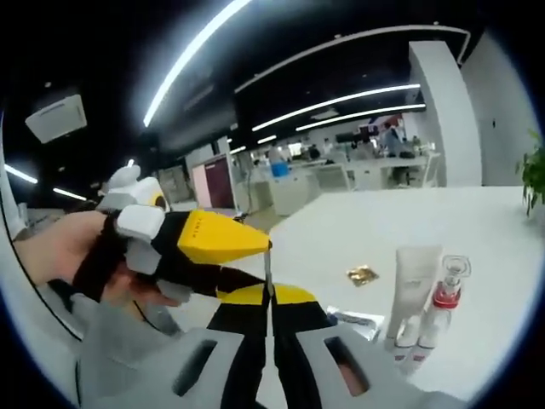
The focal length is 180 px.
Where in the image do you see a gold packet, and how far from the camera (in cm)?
(363, 274), 37.1 cm

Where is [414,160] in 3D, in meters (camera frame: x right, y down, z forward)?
(2.149, -0.665, 1.980)

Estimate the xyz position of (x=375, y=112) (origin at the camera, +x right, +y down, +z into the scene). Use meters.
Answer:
(2.583, -2.244, 3.401)

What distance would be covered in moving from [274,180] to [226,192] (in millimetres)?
2420

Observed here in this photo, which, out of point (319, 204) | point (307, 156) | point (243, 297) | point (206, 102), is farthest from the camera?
point (307, 156)

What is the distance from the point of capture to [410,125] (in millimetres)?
3055

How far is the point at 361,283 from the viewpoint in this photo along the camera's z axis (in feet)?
1.14

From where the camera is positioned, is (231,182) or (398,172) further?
(398,172)

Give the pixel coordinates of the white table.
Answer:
[494,247]

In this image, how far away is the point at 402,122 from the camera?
123.40 inches

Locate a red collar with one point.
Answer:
[444, 294]

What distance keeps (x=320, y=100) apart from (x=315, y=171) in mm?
2764

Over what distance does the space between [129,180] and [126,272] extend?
0.331 feet

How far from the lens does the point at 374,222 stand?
619 mm

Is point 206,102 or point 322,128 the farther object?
point 322,128

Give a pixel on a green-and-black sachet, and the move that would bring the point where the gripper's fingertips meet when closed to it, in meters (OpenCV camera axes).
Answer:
[352,319], offset (0.141, 0.154, 0.128)

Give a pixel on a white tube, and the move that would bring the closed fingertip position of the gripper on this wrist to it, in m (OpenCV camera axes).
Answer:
(413, 285), offset (0.150, 0.035, 0.011)

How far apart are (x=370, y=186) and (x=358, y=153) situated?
2.11m

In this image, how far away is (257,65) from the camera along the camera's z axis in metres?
2.38

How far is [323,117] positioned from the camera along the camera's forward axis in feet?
13.32

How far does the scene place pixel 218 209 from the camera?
767mm

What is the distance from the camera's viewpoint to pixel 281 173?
321.8 cm
